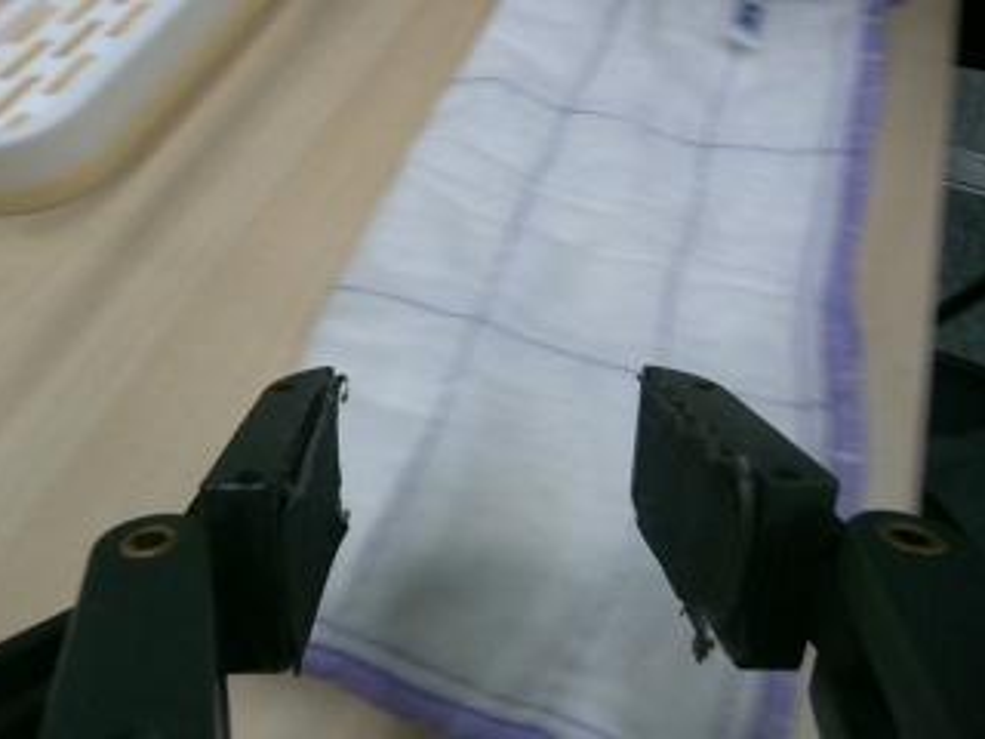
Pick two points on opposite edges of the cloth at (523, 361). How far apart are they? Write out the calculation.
Physical size ≈ 14.0 cm
Endpoints: (309, 351), (853, 378)
Apparent size = √((853 − 309)² + (378 − 351)²) = 545 px
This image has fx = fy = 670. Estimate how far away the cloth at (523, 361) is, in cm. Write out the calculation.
Depth = focal length × physical size / apparent size = 670 × 14.0 / 545 = 17.2 cm
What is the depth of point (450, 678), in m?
0.13
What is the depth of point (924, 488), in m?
0.27
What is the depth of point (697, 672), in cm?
13.5
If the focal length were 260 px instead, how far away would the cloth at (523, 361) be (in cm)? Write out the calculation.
Depth = focal length × physical size / apparent size = 260 × 14.0 / 545 = 6.7 cm
